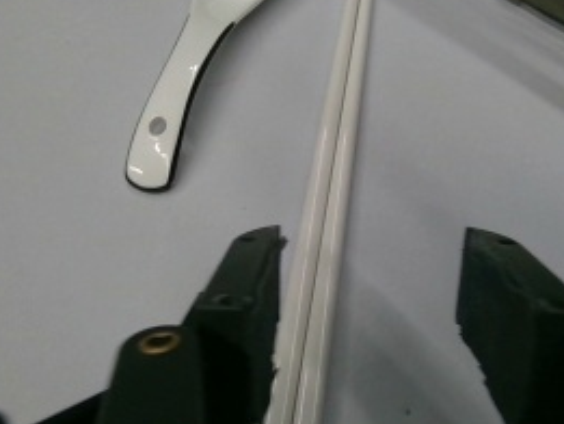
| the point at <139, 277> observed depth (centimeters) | 14 |
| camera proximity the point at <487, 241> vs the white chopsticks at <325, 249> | point at <487, 241> |
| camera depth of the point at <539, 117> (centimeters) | 14 |
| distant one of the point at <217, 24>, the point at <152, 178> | point at <217, 24> |
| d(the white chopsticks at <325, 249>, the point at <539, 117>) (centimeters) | 8 |
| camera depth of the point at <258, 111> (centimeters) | 16 |
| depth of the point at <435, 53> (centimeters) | 16 |
